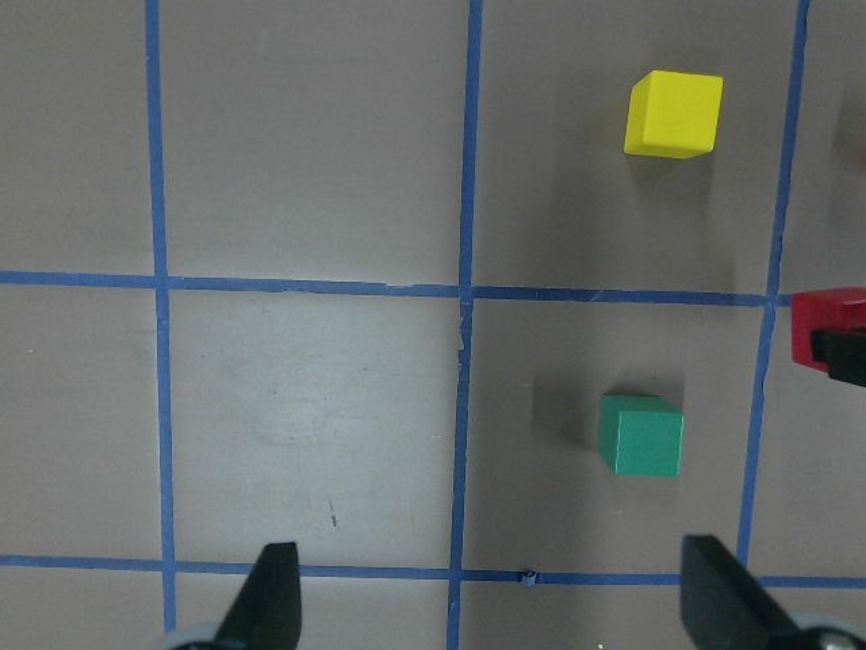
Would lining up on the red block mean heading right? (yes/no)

Yes.

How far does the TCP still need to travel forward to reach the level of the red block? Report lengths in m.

0.268

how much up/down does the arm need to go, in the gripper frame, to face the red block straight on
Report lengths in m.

up by 0.041

